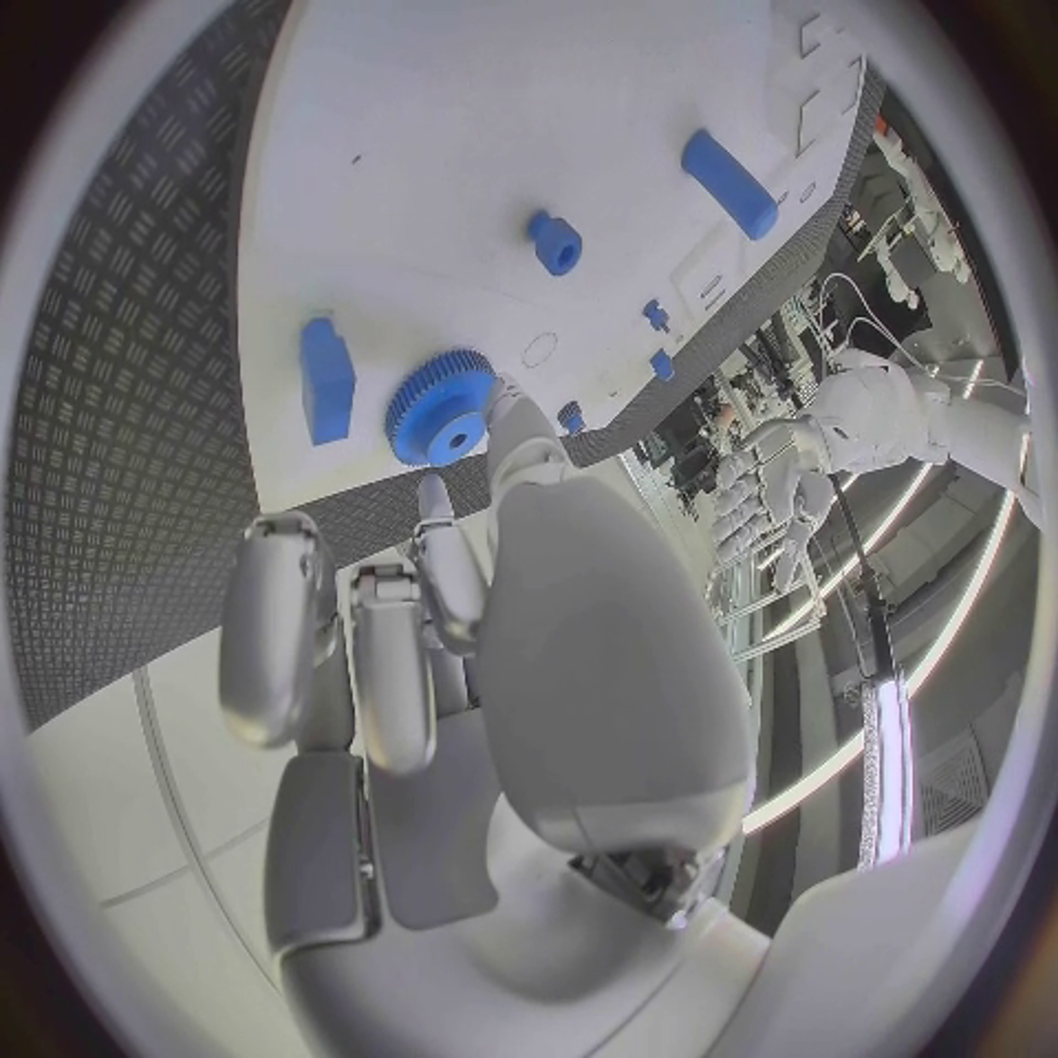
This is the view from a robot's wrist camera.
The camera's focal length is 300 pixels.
Whats the length of the small blue rectangular block The longest side of the small blue rectangular block is approximately 3.1 cm.
